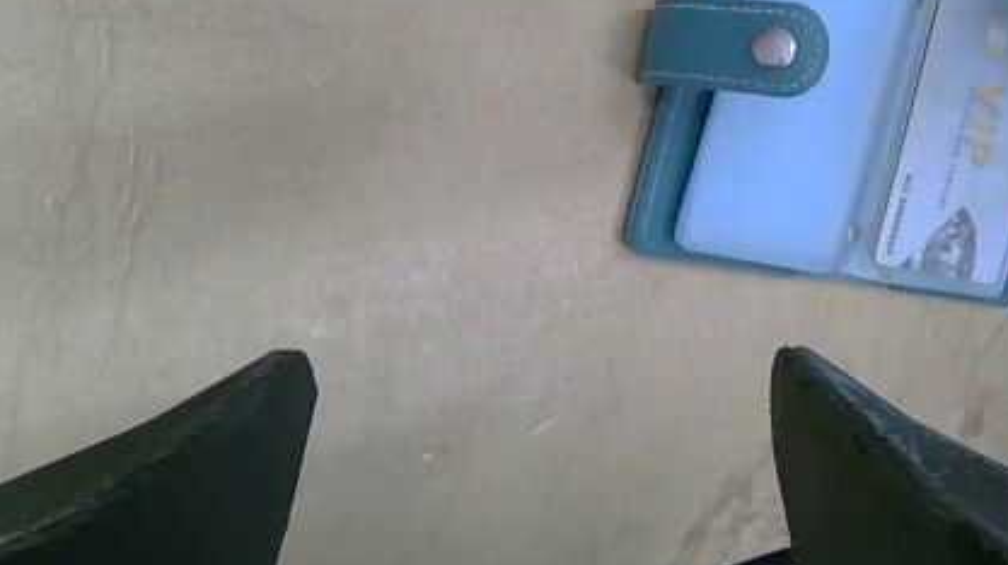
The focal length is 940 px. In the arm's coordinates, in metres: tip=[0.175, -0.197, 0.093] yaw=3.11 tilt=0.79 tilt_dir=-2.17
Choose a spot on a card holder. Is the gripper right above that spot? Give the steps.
Card holder: pixel (719, 39)
Going straight down, the gripper lands at: (383, 259)
Error right in the image ≈ 0.072 m
Error up in the image ≈ 0.050 m
Image right, in the arm's axes = (cos(yaw), sin(yaw)) = (cos(3.11), sin(3.11)) = (-1.000, 0.032)
Image up, in the arm's axes = (-sin(yaw), cos(yaw)) = (-0.032, -1.000)
Move = error right × image right + error up × image up = 0.072 × (-1.000, 0.032) + 0.050 × (-0.032, -1.000) = (-0.074, -0.048) m
New position = tip + move = (0.175, -0.197) + (-0.074, -0.048) = (0.101, -0.245) m
Distance to move = √((-0.074)² + (-0.048)²) = 0.088 m
Lined up (within 0.02 m)? 0.088 ≥ 0.02, so no
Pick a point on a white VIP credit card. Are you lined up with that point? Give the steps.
White VIP credit card: pixel (994, 68)
Going straight down, the gripper lands at: (383, 259)
Error right in the image ≈ 0.187 m
Error up in the image ≈ 0.041 m
Image right, in the arm's axes = (cos(yaw), sin(yaw)) = (cos(3.11), sin(3.11)) = (-1.000, 0.032)
Image up, in the arm's axes = (-sin(yaw), cos(yaw)) = (-0.032, -1.000)
Move = error right × image right + error up × image up = 0.187 × (-1.000, 0.032) + 0.041 × (-0.032, -1.000) = (-0.188, -0.035) m
New position = tip + move = (0.175, -0.197) + (-0.188, -0.035) = (-0.013, -0.232) m
Distance to move = √((-0.188)² + (-0.035)²) = 0.191 m
Lined up (within 0.02 m)? 0.191 ≥ 0.02, so no
